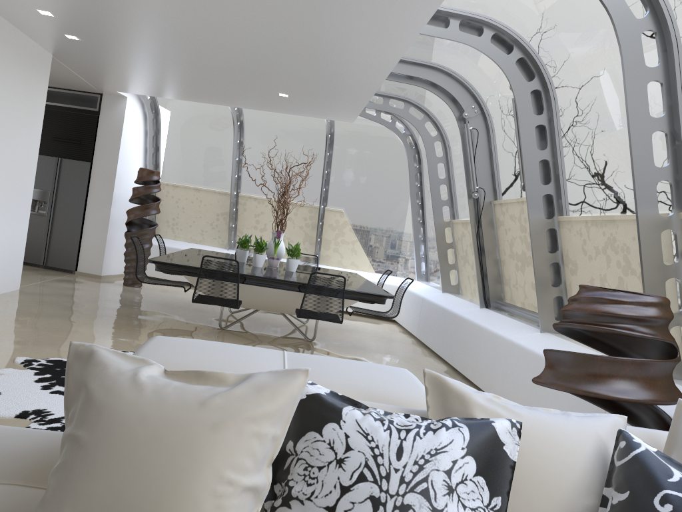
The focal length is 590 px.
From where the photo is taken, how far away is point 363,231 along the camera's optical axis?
1016cm

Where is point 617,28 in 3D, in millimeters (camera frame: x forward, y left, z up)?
(3465, -1620, 1334)

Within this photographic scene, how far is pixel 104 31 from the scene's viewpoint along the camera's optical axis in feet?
19.1

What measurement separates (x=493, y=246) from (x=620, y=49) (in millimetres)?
3262

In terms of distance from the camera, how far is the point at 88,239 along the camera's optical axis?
30.9 feet

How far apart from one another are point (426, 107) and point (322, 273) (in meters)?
3.48

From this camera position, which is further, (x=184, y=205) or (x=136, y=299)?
(x=184, y=205)

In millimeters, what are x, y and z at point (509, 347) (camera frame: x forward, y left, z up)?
(5104, -1459, -791)

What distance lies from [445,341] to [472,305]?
1.74ft

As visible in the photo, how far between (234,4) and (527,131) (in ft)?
8.53

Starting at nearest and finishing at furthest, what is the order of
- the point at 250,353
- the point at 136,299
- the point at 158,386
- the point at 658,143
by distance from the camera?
the point at 158,386 → the point at 250,353 → the point at 658,143 → the point at 136,299

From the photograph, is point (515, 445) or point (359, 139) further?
point (359, 139)

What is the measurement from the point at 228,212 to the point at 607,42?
24.4 ft

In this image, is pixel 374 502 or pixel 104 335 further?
pixel 104 335

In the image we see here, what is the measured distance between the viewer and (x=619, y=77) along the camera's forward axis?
4046 millimetres

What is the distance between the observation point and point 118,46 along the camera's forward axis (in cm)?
631

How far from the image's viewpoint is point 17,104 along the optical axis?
6.51 metres

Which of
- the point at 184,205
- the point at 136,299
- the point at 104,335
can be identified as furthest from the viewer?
the point at 184,205

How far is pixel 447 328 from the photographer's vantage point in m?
6.90

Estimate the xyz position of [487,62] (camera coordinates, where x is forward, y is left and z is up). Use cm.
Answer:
(567, -140, 186)

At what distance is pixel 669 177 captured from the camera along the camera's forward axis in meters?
3.55

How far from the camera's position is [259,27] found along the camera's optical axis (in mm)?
4980

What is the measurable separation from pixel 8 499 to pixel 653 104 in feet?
12.9
